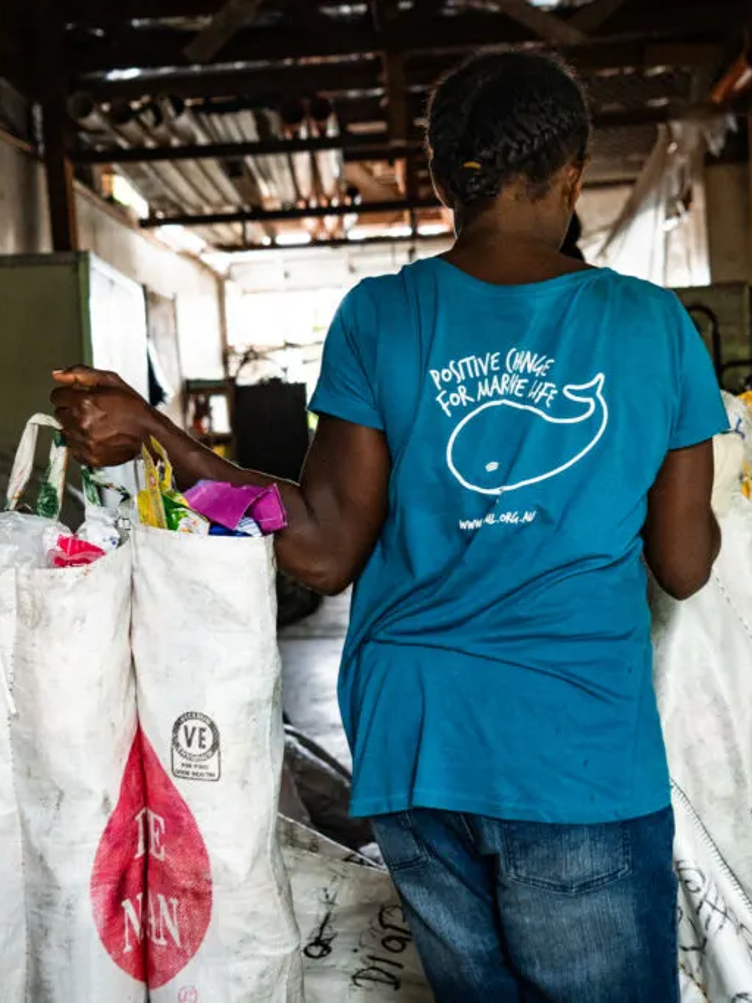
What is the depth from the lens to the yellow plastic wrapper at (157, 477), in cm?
118.4
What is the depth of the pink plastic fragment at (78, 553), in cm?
117.8
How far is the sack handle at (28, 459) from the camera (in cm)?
135.4
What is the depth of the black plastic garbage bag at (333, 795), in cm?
271.3
